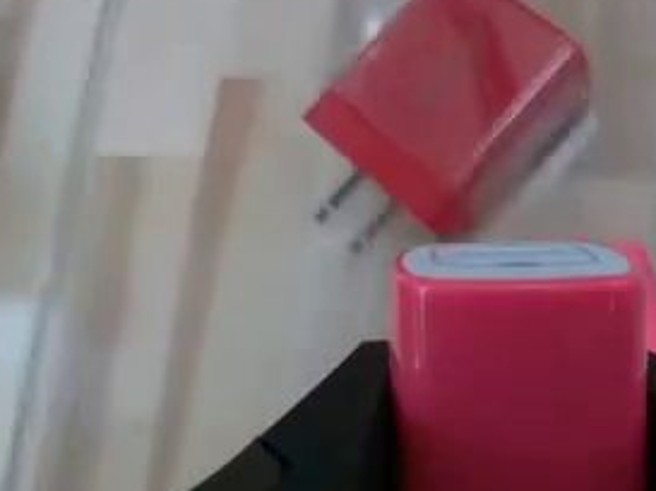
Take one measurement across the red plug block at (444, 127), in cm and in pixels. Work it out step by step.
Physical span ~ 5.1 cm
Edge pixels: (361, 49), (512, 191)
Span in pixels = sqrt((512 - 361)**2 + (191 - 49)**2) = 207 px
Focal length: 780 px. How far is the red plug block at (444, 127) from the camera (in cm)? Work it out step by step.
Depth = focal length * physical span / span in pixels = 780 * 5.1 / 207 = 19.2 cm
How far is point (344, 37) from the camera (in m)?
0.23
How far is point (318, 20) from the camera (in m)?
0.23
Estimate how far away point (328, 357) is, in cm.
20.8
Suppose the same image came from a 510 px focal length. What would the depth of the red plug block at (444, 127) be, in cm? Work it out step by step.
Depth = focal length * physical span / span in pixels = 510 * 5.1 / 207 = 12.6 cm
